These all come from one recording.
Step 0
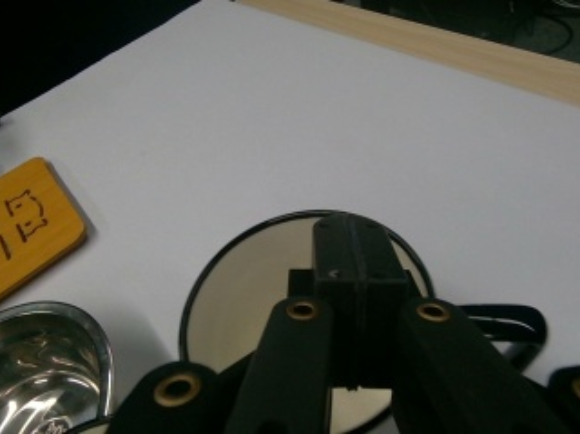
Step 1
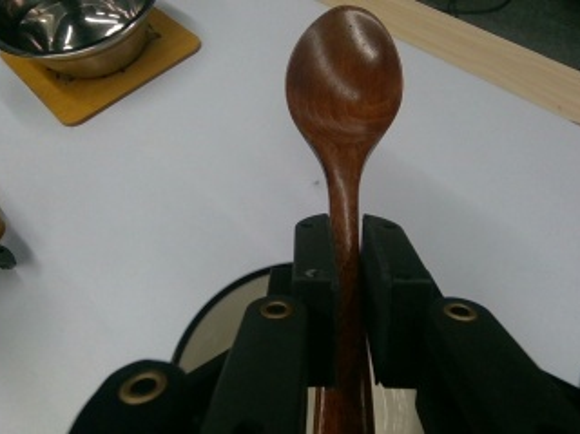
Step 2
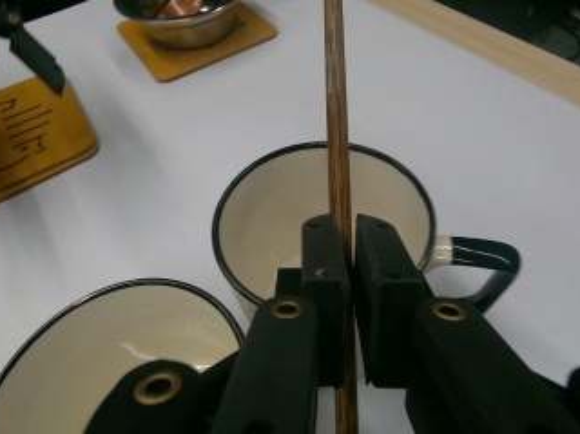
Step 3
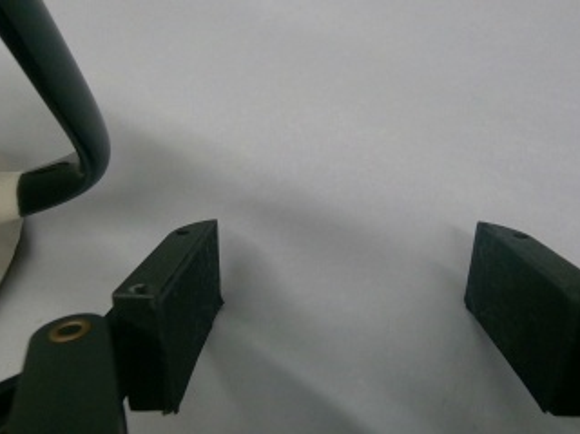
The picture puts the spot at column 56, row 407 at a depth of 0.047 m.
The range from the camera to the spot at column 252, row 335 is 0.100 m.
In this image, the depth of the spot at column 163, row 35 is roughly 0.164 m.
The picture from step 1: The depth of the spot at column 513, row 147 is 0.280 m.
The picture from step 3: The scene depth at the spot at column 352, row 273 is 0.107 m.
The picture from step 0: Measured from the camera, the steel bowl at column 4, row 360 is 0.238 m away.
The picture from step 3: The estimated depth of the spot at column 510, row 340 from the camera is 0.072 m.
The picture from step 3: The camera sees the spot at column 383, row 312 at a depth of 0.101 m.
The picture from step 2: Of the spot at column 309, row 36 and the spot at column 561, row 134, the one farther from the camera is the spot at column 309, row 36.
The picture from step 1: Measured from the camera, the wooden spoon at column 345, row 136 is 0.109 m away.
